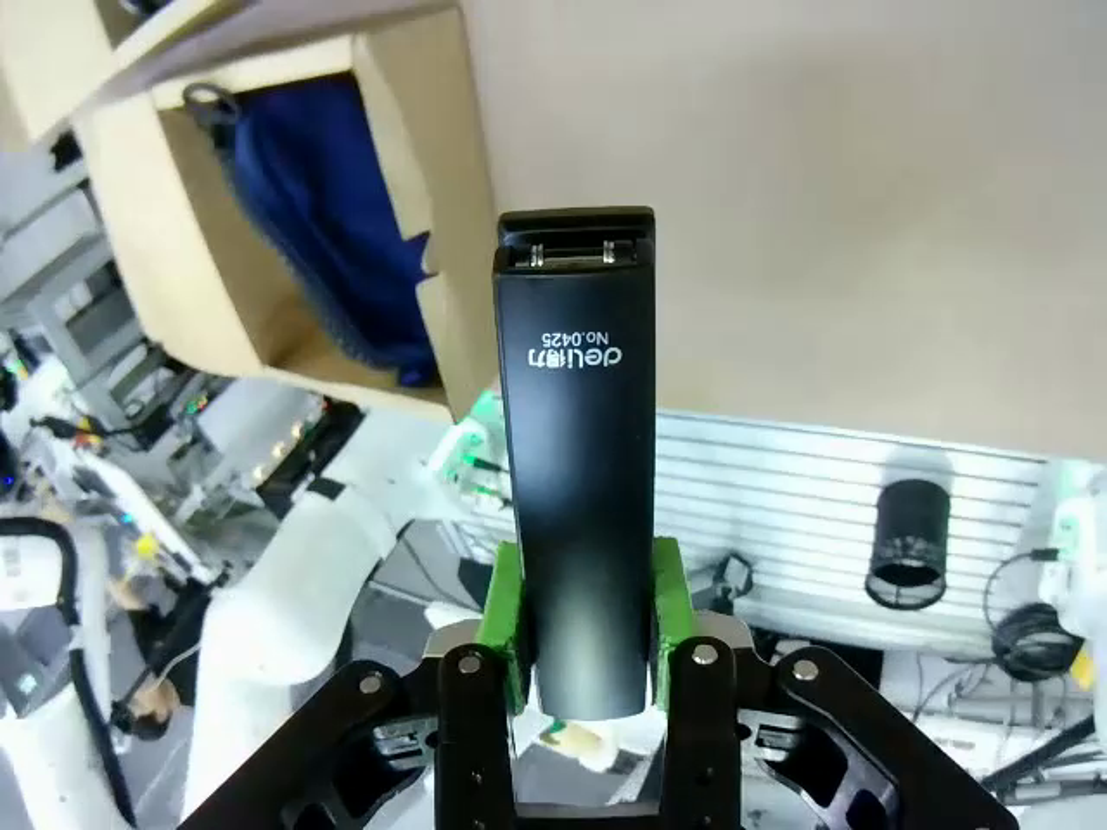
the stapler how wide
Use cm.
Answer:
2.7 cm
